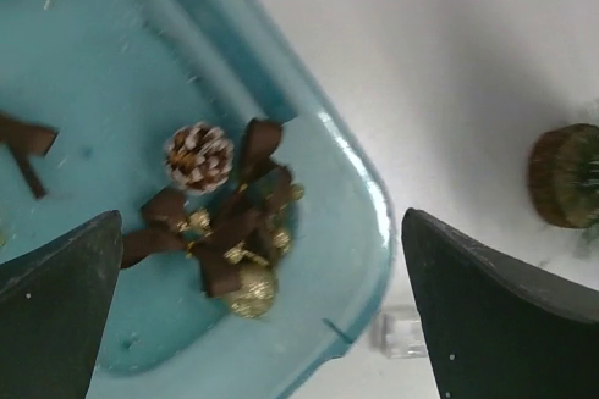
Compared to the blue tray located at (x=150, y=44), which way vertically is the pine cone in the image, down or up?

down

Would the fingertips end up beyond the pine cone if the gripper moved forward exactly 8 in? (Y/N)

Y

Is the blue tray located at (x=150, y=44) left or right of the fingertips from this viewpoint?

left

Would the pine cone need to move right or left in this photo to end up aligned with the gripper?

right

